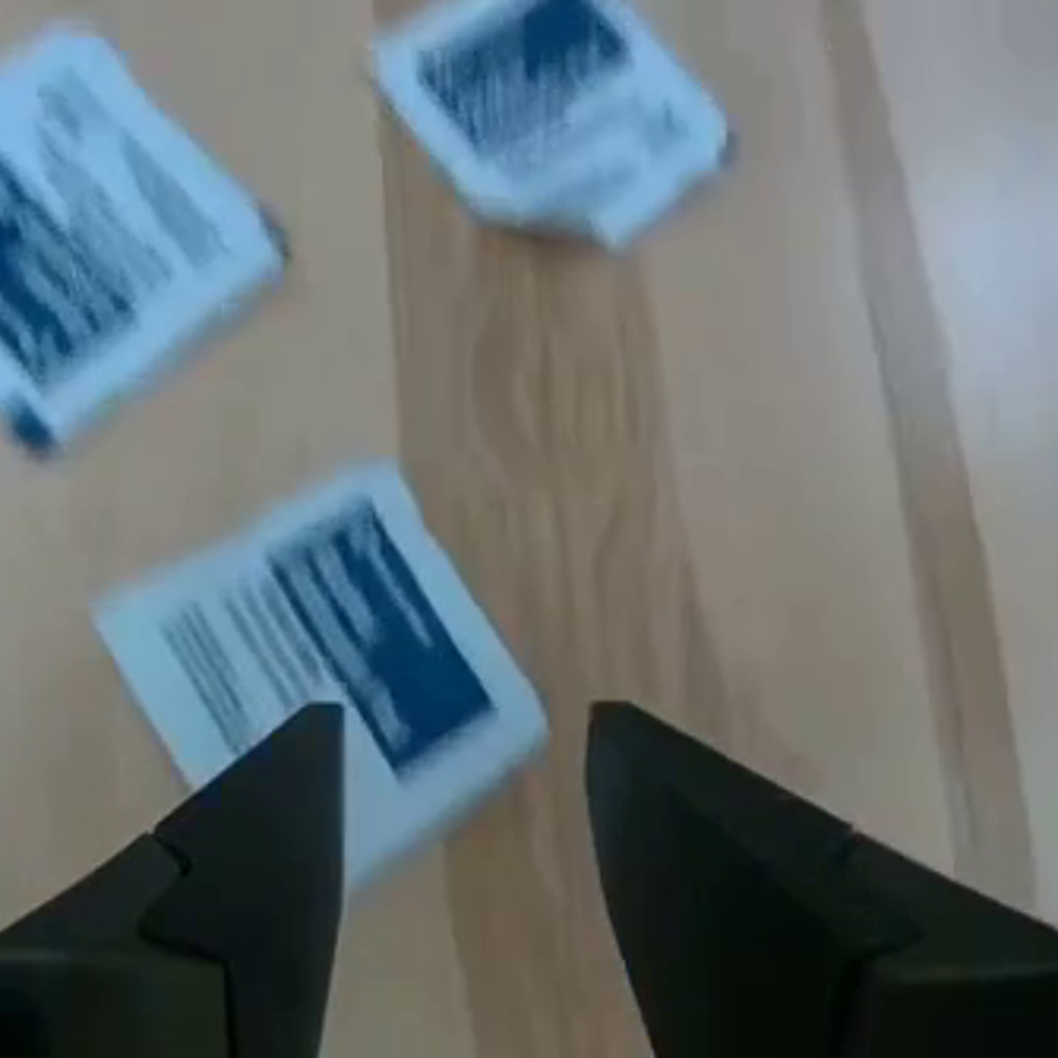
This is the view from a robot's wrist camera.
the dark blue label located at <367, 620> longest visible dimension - 36 mm
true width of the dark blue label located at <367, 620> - 17 mm
